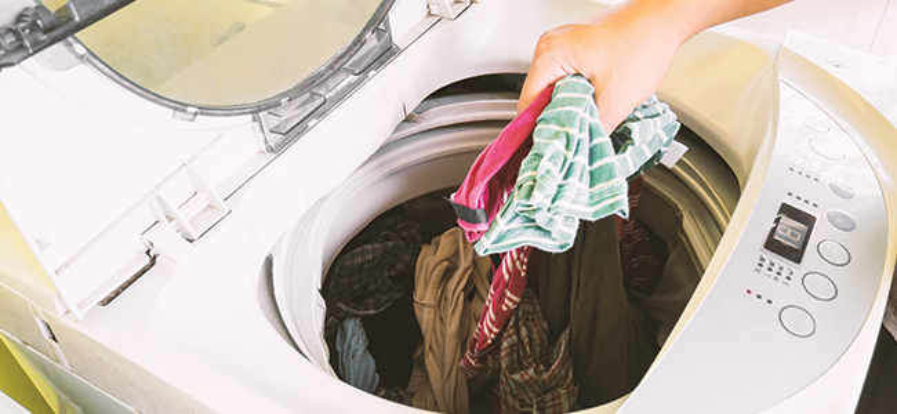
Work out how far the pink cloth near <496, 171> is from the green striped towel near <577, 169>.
6.6 cm
